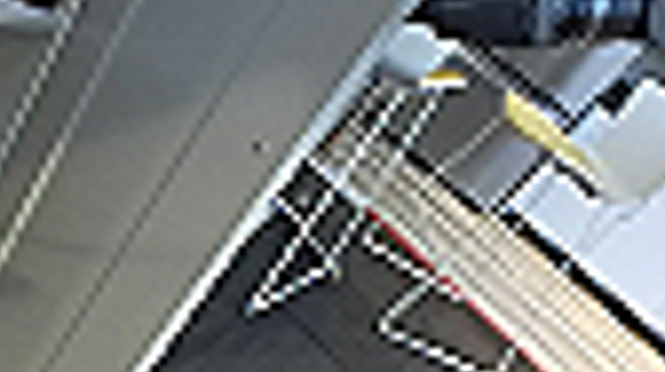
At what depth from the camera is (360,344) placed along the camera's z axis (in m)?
2.128

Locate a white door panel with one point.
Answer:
(201, 138)

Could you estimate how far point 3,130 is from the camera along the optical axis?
31.16 inches

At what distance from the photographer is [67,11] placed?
2.309 feet

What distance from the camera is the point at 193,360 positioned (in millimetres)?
1647
